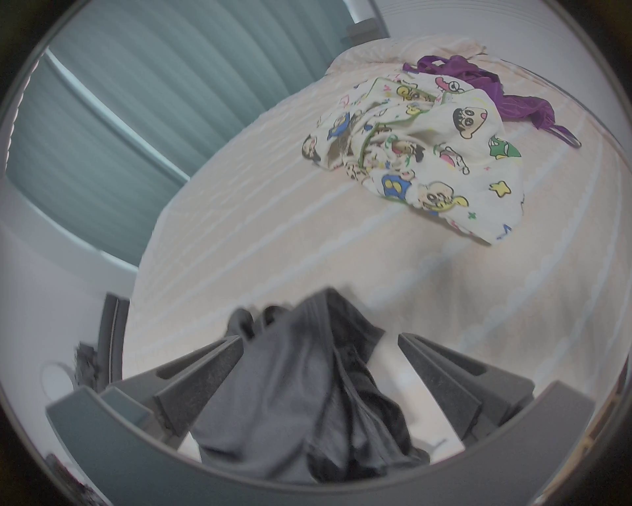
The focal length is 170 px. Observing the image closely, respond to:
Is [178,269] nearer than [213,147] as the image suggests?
Yes

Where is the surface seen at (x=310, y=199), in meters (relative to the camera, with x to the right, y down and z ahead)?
(-0.008, -0.084, 0.258)

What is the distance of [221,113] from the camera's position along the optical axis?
2.976 ft

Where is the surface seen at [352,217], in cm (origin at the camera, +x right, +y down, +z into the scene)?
(4.6, -4.4, 20.8)

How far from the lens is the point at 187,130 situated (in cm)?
89.2

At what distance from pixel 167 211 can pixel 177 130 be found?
630mm

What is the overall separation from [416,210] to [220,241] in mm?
354

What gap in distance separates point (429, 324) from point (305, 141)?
0.962 ft

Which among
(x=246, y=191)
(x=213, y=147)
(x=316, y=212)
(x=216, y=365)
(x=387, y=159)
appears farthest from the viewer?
(x=213, y=147)

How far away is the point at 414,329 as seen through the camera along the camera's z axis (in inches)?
5.10

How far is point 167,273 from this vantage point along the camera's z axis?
16.88 inches

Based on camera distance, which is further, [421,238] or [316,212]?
[316,212]

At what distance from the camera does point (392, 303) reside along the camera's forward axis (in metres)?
0.148

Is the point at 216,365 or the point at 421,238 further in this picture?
the point at 421,238

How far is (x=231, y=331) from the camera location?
183 mm

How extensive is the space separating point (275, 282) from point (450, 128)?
0.281 m

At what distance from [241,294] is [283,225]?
122mm

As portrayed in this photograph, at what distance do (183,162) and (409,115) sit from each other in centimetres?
158.8

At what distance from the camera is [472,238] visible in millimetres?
132

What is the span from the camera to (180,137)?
905 mm

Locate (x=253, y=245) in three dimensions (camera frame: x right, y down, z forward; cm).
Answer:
(-10.2, -1.2, 27.1)

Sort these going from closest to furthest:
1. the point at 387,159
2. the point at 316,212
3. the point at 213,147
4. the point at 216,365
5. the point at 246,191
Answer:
the point at 216,365, the point at 387,159, the point at 316,212, the point at 246,191, the point at 213,147

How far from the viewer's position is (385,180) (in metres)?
0.168
